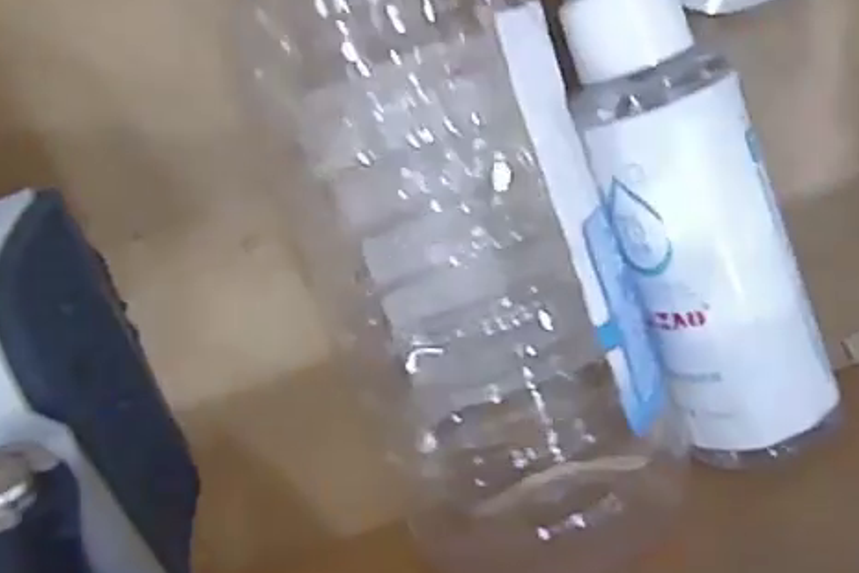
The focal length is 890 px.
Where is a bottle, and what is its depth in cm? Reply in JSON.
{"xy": [391, 39], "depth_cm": 16.9}
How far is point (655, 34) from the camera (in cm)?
18.2
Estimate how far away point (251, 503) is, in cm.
24.2
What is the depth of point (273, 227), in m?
0.226
